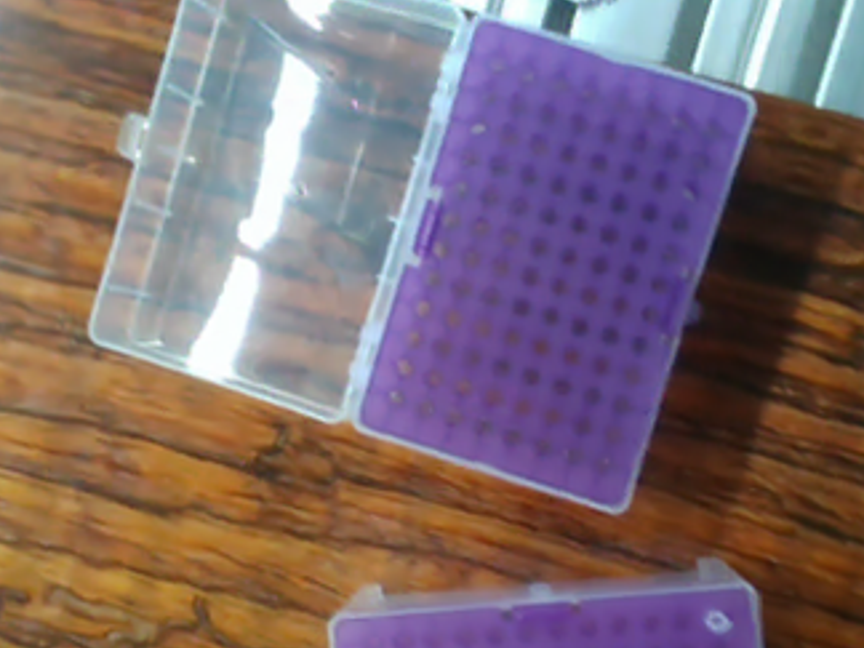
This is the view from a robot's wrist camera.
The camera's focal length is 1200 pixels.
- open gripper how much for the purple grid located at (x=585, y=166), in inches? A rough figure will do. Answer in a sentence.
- Side to side, the width of the purple grid located at (x=585, y=166) is about 3 in.
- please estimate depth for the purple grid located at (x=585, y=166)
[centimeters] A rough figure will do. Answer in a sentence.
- Relative to the camera, the purple grid located at (x=585, y=166) sits at a depth of 34 cm.
